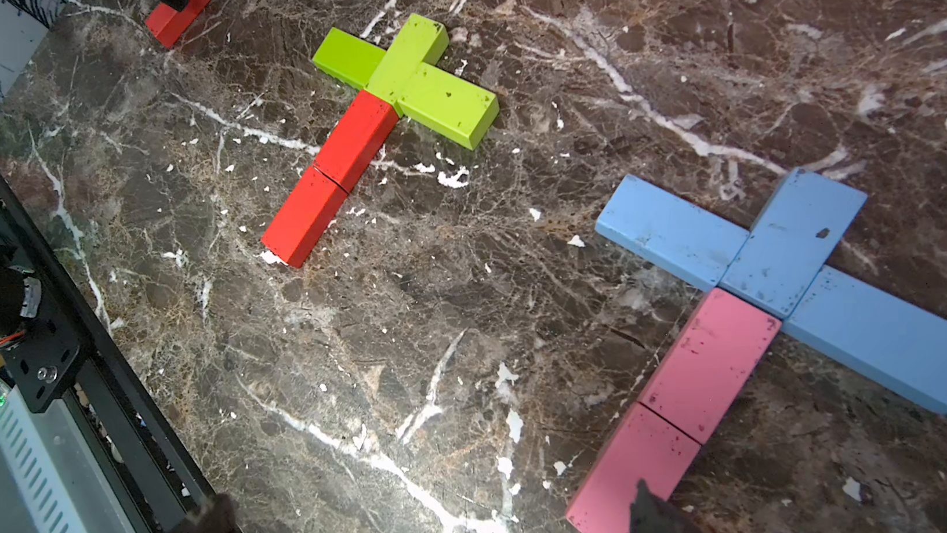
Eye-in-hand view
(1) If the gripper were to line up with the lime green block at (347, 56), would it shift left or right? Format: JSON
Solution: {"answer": "left"}
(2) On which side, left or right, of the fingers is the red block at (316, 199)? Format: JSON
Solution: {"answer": "left"}
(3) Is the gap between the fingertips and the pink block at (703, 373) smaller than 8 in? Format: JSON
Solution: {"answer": true}
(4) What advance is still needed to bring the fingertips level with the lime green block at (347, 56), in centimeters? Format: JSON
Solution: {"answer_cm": 26.1}
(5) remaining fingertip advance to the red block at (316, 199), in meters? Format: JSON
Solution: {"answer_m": 0.200}
